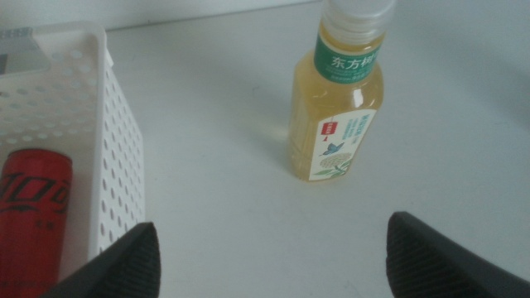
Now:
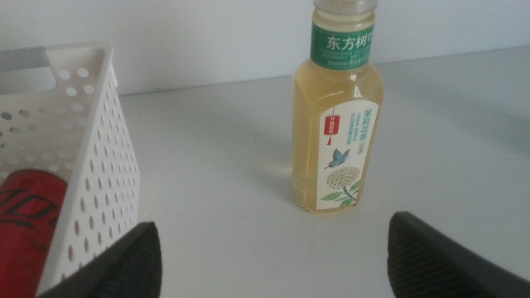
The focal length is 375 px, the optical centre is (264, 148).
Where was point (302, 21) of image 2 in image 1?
out of view
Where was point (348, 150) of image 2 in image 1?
[342, 143]
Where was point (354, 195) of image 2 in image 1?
[344, 169]
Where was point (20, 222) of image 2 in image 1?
[38, 206]
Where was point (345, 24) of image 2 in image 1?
[352, 48]
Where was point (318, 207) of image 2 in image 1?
[310, 178]
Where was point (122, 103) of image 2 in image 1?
[113, 44]
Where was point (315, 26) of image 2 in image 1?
[320, 39]
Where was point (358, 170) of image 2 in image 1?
[350, 154]
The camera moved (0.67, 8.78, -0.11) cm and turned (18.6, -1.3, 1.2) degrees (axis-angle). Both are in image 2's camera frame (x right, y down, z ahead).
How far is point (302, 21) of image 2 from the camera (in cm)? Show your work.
Same point in image 1: out of view, so can't triangulate
Estimated depth ~ 45.8 cm
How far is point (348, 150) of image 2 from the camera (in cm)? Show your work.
Same point in image 1: (342, 143)
Lens distortion: small
With the camera's turn undone = (342, 143) rotated by (-18.6, 1.3, -1.2) degrees = (356, 267)
Shift in y = 267 - 150 = 117 px
Pixels from centre = 267 - 148 = 119 px
Depth = (focal length * move down - pixels from centre * move ahead) / shift = (375 * 8.78 - 119 * (-0.11)) / 117 = (3292.5 - (-13.09)) / 117 = 3305.59 / 117 = 28.3 cm
